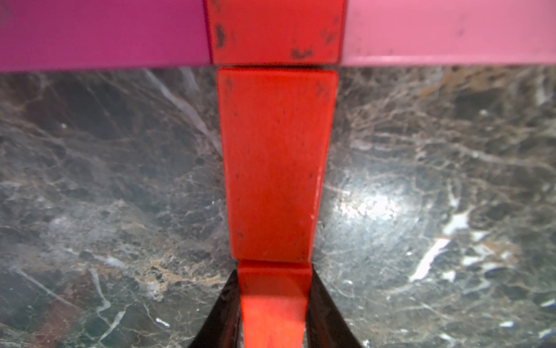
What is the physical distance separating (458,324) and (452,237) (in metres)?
0.062

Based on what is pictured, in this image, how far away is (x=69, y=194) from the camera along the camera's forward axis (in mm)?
83

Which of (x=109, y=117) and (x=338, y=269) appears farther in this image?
(x=338, y=269)

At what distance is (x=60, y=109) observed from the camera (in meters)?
0.068

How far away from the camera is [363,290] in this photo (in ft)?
0.319

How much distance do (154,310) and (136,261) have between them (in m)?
0.038

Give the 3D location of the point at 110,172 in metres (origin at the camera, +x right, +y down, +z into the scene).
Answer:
(-0.065, 0.001, 0.077)

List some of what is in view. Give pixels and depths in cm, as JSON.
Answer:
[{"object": "red building block", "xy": [274, 289], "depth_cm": 7.8}]

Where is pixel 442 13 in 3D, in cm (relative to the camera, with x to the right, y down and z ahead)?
(3.5, -3.0, 4.0)

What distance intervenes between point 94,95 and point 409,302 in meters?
0.160

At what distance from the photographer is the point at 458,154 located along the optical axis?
6.7 centimetres

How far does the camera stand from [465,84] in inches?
2.28

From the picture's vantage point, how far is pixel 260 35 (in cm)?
4.3

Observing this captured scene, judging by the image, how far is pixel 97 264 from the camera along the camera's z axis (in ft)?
0.329

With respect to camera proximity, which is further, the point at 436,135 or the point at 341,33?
the point at 436,135

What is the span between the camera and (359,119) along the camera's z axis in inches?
2.50

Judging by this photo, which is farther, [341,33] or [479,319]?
[479,319]

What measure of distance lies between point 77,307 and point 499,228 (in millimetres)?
220
